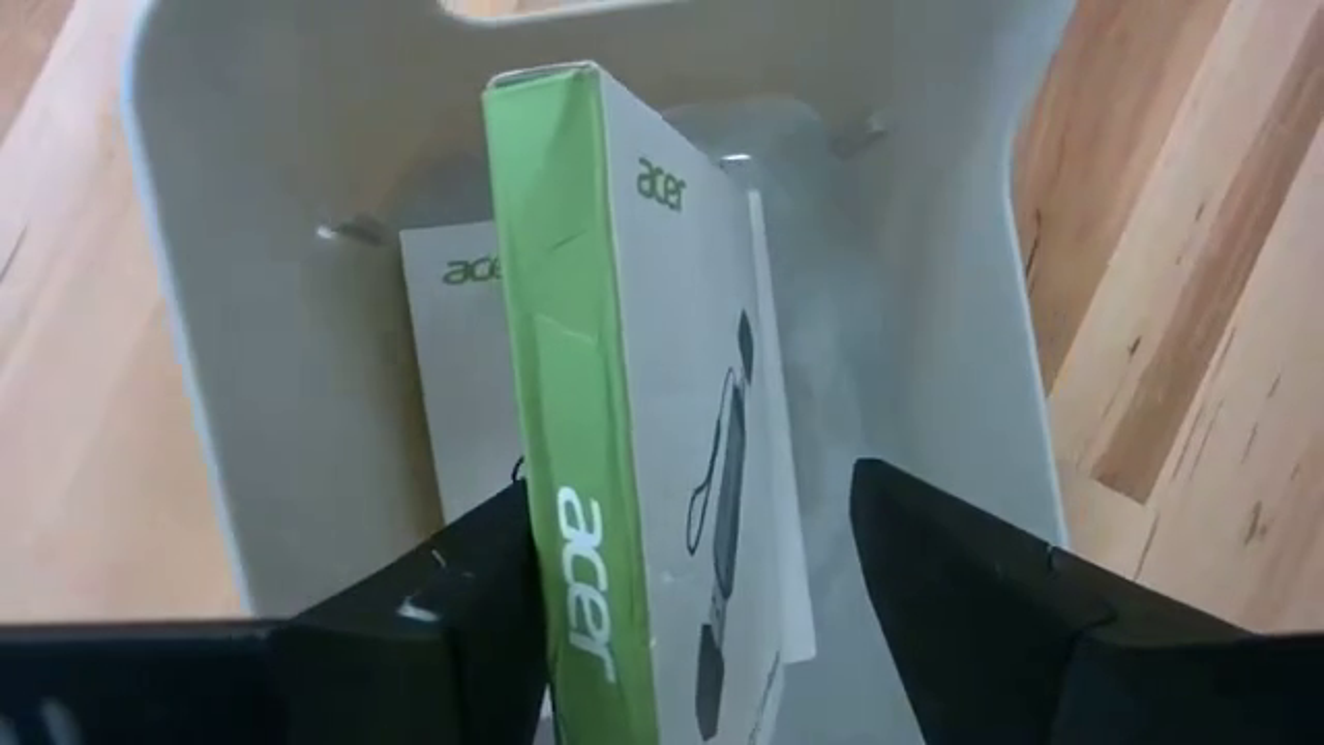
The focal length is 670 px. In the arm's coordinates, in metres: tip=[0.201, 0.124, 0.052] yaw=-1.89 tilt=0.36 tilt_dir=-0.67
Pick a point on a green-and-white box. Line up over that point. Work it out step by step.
Green-and-white box: at (632, 394)
Going straight down, the gripper lands at: (672, 445)
Gap right in the picture: about -0.018 m
Gap up in the picture: about 0.018 m
Picture right, in the arm's axes = (cos(yaw), sin(yaw)) = (cos(-1.89), sin(-1.89)) = (-0.314, -0.949)
Picture up, in the arm's axes = (-sin(yaw), cos(yaw)) = (0.949, -0.314)
Move = gap right * picture right + gap up * picture up = -0.018 * (-0.314, -0.949) + 0.018 * (0.949, -0.314) = (0.023, 0.011) m
Target = tip + move = (0.201, 0.124) + (0.023, 0.011) = (0.224, 0.135) m
Distance to move = sqrt(0.023^2 + 0.011^2) = 0.025 m
Lined up already (within 0.02 m)? 0.025 >= 0.02, so no
